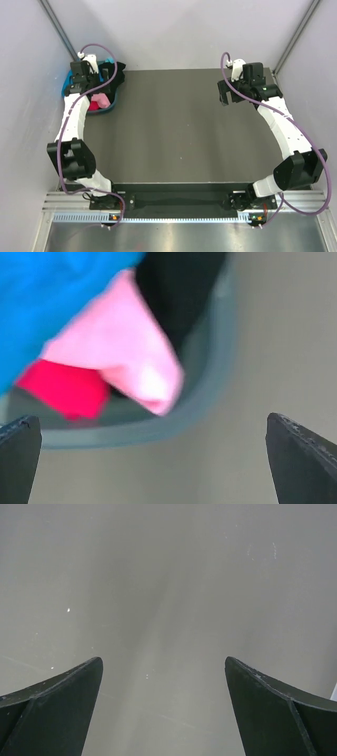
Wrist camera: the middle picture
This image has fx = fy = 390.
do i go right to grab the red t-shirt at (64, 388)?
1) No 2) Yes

1

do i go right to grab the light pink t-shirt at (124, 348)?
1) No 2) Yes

1

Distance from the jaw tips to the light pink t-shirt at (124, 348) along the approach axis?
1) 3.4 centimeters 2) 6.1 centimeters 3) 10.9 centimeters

3

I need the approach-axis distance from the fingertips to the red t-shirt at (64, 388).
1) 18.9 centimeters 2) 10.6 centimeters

2

